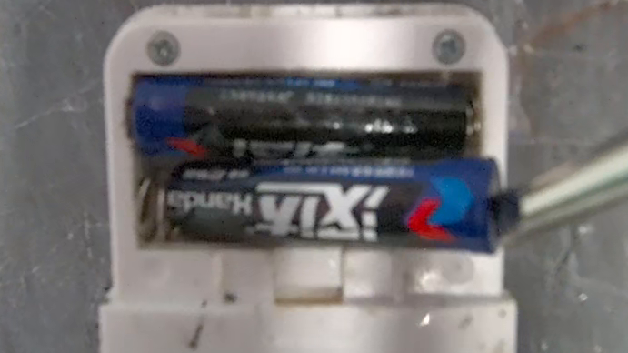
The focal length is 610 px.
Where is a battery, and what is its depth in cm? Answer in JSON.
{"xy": [192, 115], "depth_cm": 7.7}
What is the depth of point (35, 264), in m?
0.126
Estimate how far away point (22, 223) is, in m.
0.126
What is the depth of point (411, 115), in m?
0.078
